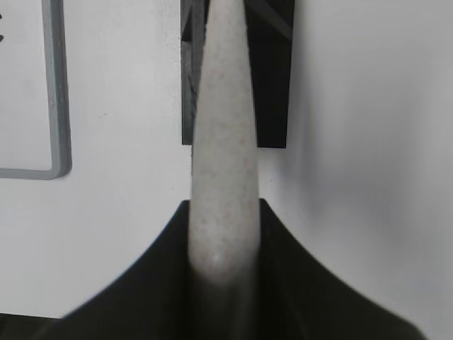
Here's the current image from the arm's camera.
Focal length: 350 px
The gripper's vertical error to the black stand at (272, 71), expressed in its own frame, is 1.1 in up.
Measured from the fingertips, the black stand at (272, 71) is 5.7 in away.
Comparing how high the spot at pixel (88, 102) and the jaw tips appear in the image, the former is higher.
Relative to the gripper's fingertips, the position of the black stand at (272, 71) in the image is higher.
